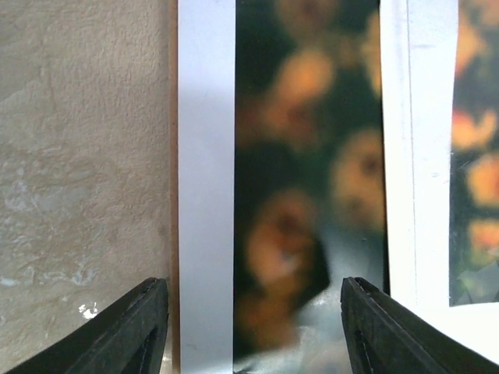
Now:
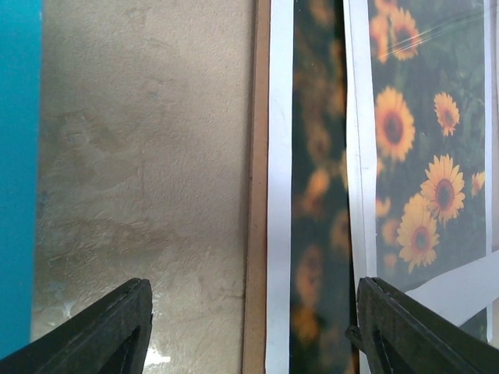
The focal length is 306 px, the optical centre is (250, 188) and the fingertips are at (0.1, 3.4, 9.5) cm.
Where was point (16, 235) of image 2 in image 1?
out of view
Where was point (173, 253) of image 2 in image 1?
[113, 193]
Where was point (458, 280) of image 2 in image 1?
out of view
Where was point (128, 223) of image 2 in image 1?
[37, 149]
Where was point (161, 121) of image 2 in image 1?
out of view
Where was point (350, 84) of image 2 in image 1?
out of view
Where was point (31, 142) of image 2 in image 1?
out of view
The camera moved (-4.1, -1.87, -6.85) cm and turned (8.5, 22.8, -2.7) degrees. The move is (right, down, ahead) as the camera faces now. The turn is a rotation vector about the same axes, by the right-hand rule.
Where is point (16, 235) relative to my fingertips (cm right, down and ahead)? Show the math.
Same point in image 1: out of view, so can't triangulate
Depth ≈ 9.9 cm
Right of the camera = (x - centre x) * depth / focal length = (16 - 250) * 9.9 / 306 = -7.6 cm
Down from the camera = (y - centre y) * depth / focal length = (235 - 188) * 9.9 / 306 = 1.5 cm
Offset = (right, down, depth) - fingertips = (-7.6, 1.5, 9.9) - (0.1, 3.4, 9.5) = (-7.7, -1.9, 0.4) cm
Between the fingers? no
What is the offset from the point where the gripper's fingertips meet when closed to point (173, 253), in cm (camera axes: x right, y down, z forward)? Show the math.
Same point in image 1: (113, 193)
Lens distortion: small
Without the rotation = (113, 193) rotated by (-8.5, -22.8, 2.7) degrees = (-83, 237)
Parallax in x = -83 - 173 = -256 px
Pixels from centre = -83 - 250 = -333 px
Depth = (focal length * move right - pixels from centre * move ahead) / parallax = (306 * (-4.1) - (-333) * (-6.85)) / (-256) = (-1254.6 - 2281.05) / (-256) = -3535.65 / (-256) = 13.8 cm
Right of the camera = (x - centre x) * depth / focal length = (173 - 250) * 13.8 / 306 = -3.5 cm
Down from the camera = (y - centre y) * depth / focal length = (253 - 188) * 13.8 / 306 = 2.9 cm
Offset = (right, down, depth) - fingertips = (-3.5, 2.9, 13.8) - (0.1, 3.4, 9.5) = (-3.6, -0.5, 4.3) cm
Between the fingers? no
